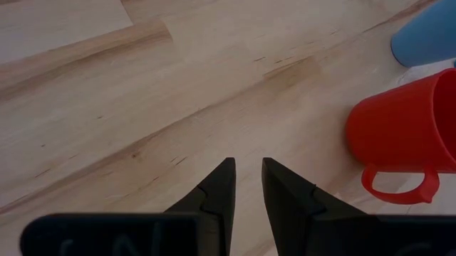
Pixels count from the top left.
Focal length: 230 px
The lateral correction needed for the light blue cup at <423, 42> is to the right.
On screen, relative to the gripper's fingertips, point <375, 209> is lower.
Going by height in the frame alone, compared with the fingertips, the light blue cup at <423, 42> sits higher.
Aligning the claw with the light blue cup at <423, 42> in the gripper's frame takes 22.1 centimetres right and 6.1 centimetres up.
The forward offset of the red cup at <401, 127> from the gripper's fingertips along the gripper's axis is 8.2 centimetres.
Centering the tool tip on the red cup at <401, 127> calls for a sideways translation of 13.2 centimetres right.
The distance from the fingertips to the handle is 14.8 centimetres.
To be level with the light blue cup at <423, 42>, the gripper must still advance 19.7 centimetres.
